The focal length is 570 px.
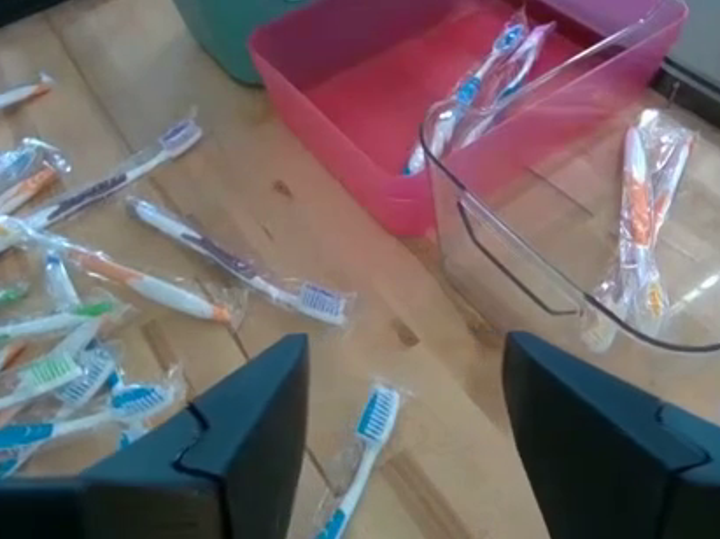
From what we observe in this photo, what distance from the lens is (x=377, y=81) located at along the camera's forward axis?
1.512ft

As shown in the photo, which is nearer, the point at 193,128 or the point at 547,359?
the point at 547,359

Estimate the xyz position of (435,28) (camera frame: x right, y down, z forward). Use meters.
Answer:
(0.065, -0.208, 0.491)

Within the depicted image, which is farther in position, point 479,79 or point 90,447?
point 479,79

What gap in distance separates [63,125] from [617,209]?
1.400ft

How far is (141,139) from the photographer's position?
0.45 metres

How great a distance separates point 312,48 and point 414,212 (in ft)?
0.58

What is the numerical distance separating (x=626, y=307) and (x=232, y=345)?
225mm

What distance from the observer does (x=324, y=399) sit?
1.027ft

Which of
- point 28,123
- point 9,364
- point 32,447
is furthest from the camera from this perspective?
point 28,123

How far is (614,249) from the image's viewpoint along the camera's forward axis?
35.0 cm

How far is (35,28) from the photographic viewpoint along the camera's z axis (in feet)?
1.82

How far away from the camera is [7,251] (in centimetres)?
39.0

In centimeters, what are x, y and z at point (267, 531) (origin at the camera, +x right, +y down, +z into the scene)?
(-1.2, 3.5, 7.6)

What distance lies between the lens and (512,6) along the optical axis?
49.4 centimetres

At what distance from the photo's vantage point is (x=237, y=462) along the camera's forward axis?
2.44 inches

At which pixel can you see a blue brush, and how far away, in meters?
(335,520), 0.273 meters

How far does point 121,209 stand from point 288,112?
0.14 meters
